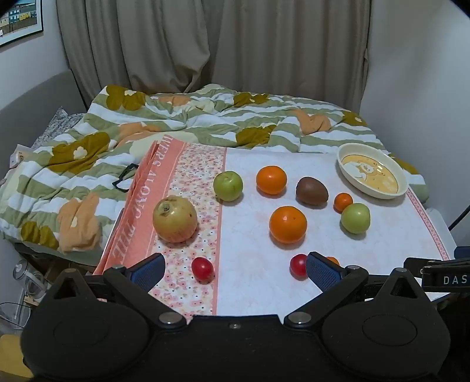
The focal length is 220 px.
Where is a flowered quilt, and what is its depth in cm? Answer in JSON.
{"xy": [61, 202], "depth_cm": 64.6}
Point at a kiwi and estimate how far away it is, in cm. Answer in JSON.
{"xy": [310, 191], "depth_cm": 37.6}
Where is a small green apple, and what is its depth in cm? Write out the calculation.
Pixel: (227, 183)
Edges: (213, 186), (243, 186)
Apparent span = 243 - 213 = 30 px
Actual span: about 5.2 cm
Distance = focal length * actual span / apparent span = 220 * 5.2 / 30 = 38.1 cm
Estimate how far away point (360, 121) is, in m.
1.093
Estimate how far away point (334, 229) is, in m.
0.356
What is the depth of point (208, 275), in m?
0.284
